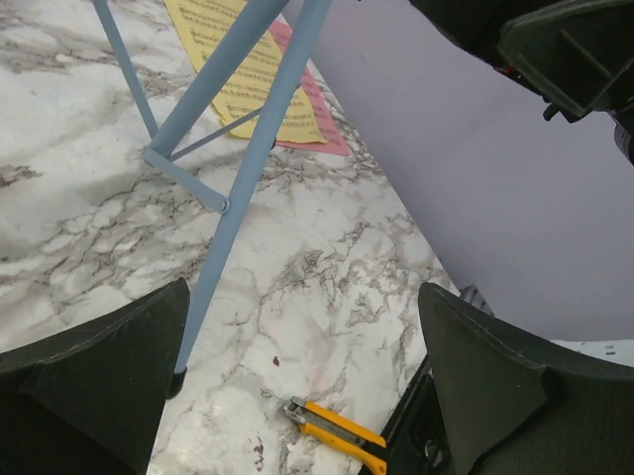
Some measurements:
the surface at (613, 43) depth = 8.5 in
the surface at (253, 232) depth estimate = 17.1 in
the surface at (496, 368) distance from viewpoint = 3.3 in
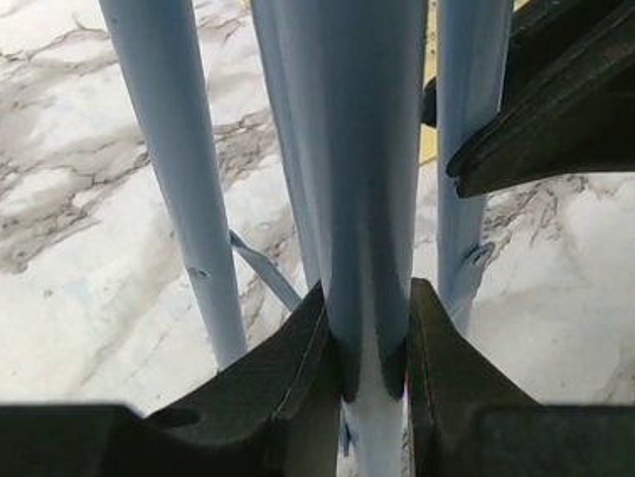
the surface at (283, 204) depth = 15.2 in
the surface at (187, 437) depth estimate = 2.8 in
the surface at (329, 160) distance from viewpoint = 3.0 in
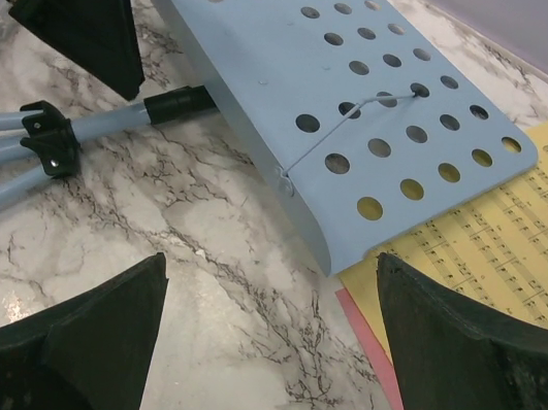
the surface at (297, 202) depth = 11.2 in
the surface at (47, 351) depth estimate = 3.1 in
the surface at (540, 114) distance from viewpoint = 15.5 in
